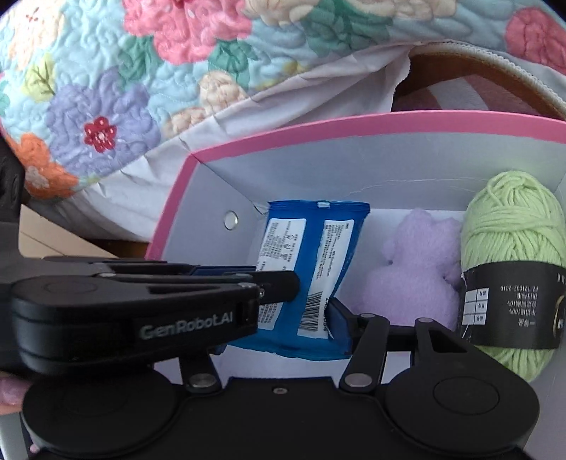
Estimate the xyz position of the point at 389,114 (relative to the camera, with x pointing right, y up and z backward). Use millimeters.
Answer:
(57, 68, -117)

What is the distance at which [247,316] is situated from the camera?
9.4cm

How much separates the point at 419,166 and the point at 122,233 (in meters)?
0.44

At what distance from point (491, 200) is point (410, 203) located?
0.246ft

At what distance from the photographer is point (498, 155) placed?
0.334ft

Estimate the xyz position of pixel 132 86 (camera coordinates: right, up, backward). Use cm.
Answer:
(-15.1, 16.0, -20.1)

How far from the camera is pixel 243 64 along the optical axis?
178mm

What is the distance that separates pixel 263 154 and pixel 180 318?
14.6 cm

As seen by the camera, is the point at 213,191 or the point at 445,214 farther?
the point at 213,191

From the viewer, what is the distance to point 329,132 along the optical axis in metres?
0.14

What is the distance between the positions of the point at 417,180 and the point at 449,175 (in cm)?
2.3

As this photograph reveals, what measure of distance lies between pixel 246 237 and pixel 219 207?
0.155 ft

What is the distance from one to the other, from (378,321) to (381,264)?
106 mm

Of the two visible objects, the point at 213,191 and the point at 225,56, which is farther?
the point at 213,191

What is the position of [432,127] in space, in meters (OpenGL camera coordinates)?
(0.080, 0.061, -0.112)

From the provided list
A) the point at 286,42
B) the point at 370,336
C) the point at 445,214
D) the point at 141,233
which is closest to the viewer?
the point at 370,336

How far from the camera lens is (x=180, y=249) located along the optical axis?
209 millimetres

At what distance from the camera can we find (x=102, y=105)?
206 mm

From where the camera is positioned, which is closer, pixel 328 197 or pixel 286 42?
pixel 286 42

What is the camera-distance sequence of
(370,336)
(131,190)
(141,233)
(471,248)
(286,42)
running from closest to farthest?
(370,336) → (471,248) → (286,42) → (131,190) → (141,233)

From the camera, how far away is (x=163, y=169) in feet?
0.91

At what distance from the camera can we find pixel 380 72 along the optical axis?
15.9 cm

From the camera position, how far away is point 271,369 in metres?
0.21
